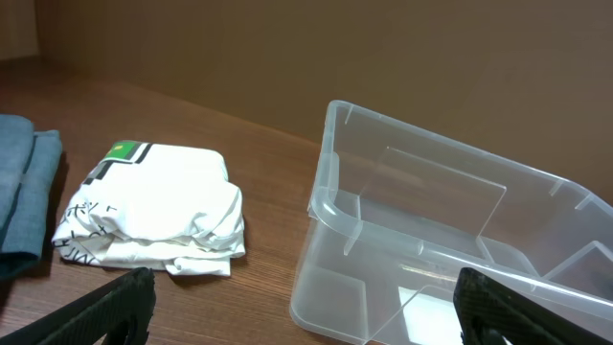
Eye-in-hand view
Report the depth value at the surface at [540, 101]. Report lengths in centimeters. Use a full sentence.
In camera coordinates, the surface at [540, 101] has a depth of 54.1 centimetres.

What is the depth value of the surface at [505, 189]? Report lengths in centimeters. Use a full sentence.
The camera's distance to the surface at [505, 189] comes out to 45.3 centimetres.

which one closer to camera, the surface at [298, 240] or the surface at [149, 288]? Use a full sentence.
Comparing the surface at [298, 240] with the surface at [149, 288], the nearer to the camera is the surface at [149, 288].

what depth is the surface at [378, 143] at
Report lengths in centimeters. Use a full sentence.
From the viewpoint of this photo, the surface at [378, 143] is 43.8 centimetres away.

